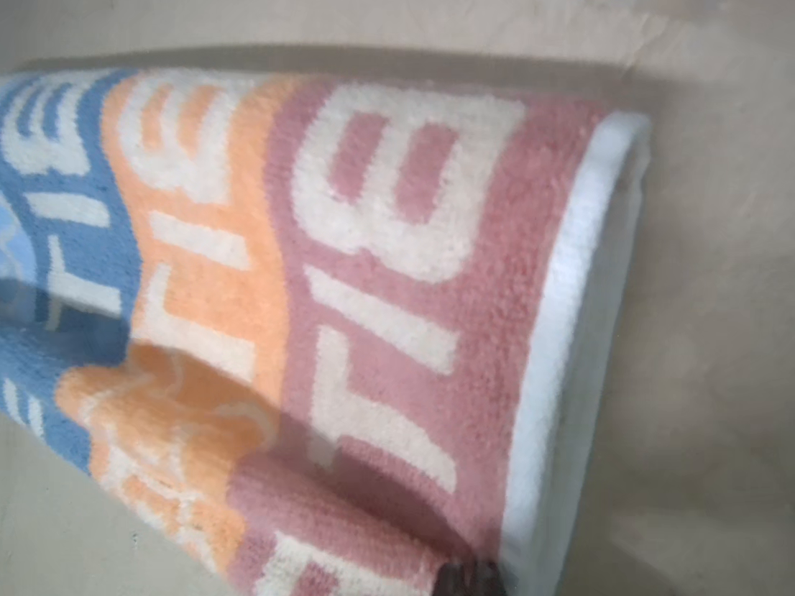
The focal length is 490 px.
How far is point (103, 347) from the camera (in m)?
0.154
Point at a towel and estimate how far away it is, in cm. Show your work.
Pixel: (280, 288)
Edge pixels: (230, 582), (293, 75)
Size in pixels = √((293 − 230)² + (582 − 75)²) = 511 px
True size ≈ 11.1 cm
Depth = focal length × true size ÷ size in pixels = 490 × 11.1 ÷ 511 = 10.6 cm
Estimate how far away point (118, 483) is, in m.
0.134
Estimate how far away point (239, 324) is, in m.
0.123
